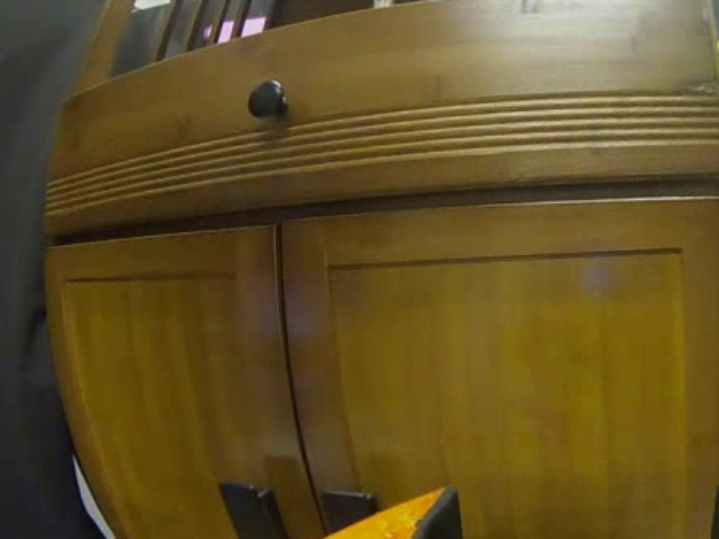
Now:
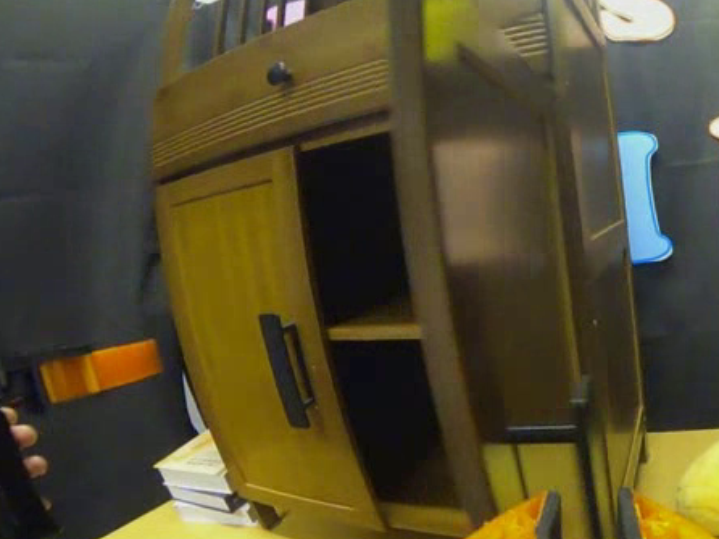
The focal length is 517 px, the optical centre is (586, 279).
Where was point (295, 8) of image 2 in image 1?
[254, 28]
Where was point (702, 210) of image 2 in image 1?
hidden
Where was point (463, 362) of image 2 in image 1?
moved
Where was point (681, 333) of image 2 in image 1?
hidden
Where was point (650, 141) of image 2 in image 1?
hidden
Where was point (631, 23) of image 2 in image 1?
hidden
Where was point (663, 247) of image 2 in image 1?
hidden
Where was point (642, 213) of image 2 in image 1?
hidden
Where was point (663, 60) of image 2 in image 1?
hidden
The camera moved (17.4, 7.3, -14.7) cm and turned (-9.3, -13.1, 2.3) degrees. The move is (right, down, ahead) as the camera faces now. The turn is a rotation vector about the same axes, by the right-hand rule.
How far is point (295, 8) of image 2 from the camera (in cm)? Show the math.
In image 1: (254, 28)
Lens distortion: too large to triangulate
Estimated depth ≈ 82.7 cm
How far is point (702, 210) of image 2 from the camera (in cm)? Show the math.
In image 1: hidden, so can't triangulate
Estimated depth ≈ 106.8 cm
